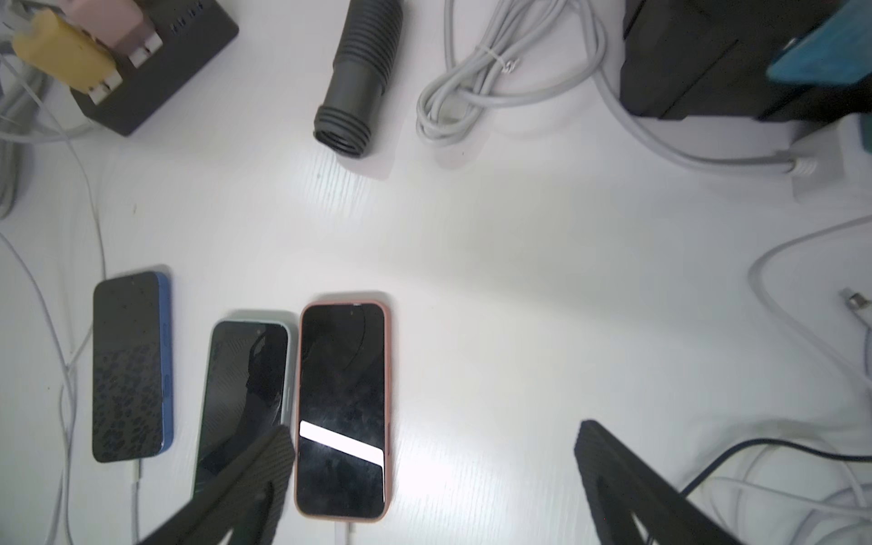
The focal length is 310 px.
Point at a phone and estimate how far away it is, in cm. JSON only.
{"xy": [343, 369], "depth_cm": 23.9}
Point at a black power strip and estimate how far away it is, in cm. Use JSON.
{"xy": [195, 27], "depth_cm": 28.6}
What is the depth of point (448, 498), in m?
0.224
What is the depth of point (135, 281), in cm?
27.5
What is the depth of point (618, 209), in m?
0.240
